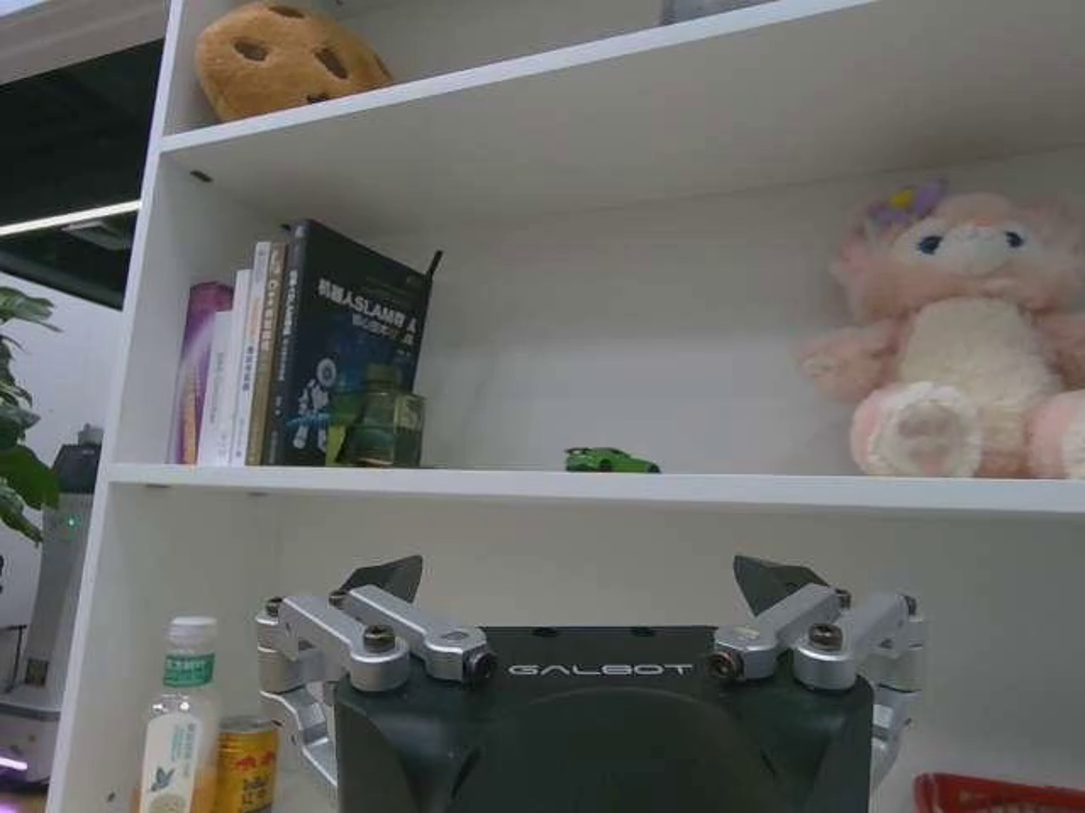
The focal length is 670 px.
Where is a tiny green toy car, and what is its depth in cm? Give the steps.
Pixel: (582, 458)
Endpoints: (567, 459), (643, 459)
Apparent size = 643 - 567 = 76 px
True size ≈ 6.1 cm
Distance = focal length · true size / apparent size = 670 · 6.1 / 76 = 53.8 cm
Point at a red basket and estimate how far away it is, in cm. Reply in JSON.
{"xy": [958, 788], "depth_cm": 53.6}
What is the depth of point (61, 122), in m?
5.033
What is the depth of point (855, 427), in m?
0.455
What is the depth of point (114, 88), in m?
3.868
